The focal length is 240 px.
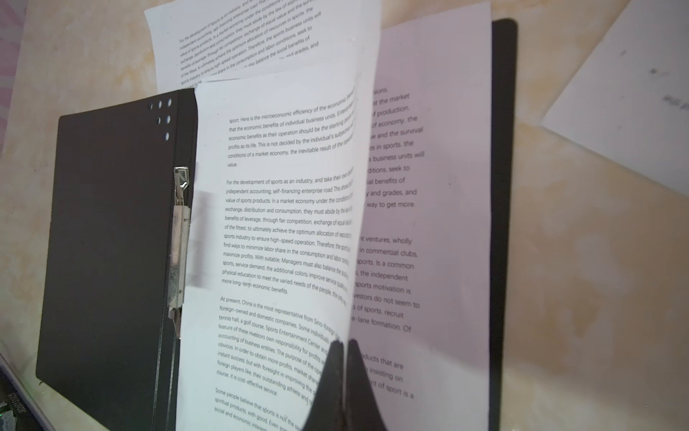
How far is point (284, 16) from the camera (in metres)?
0.178

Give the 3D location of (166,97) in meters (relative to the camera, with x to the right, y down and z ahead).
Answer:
(-0.164, -0.104, 0.225)

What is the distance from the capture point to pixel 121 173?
247 mm

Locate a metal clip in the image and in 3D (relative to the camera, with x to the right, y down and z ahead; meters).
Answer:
[180,239], at (-0.132, 0.018, 0.197)

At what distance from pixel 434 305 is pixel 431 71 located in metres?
0.120

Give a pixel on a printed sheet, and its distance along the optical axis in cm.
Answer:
[279, 223], 16.8 cm

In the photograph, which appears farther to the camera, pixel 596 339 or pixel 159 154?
pixel 159 154

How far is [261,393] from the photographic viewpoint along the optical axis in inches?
6.53

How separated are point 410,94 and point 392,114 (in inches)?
0.55

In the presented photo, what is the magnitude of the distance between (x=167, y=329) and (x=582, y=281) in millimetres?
283

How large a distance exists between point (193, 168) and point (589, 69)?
0.258 metres

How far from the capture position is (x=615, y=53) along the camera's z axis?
0.348ft

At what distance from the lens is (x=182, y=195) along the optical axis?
7.71 inches

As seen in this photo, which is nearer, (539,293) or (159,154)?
(539,293)

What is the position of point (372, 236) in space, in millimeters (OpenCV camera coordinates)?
(18, 11, 142)

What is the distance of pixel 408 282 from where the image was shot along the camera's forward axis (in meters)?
0.134

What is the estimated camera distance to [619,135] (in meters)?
0.104

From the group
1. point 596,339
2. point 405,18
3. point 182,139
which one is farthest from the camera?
point 182,139

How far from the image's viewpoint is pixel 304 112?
0.164m
